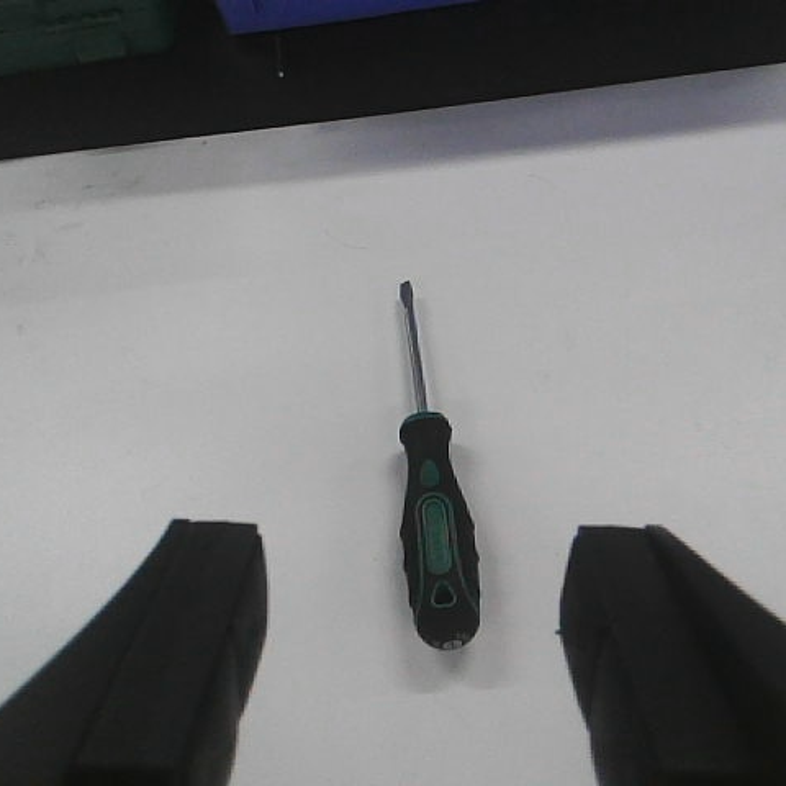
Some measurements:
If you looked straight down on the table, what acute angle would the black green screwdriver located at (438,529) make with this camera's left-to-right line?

88 deg

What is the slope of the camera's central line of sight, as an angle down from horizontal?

52 deg

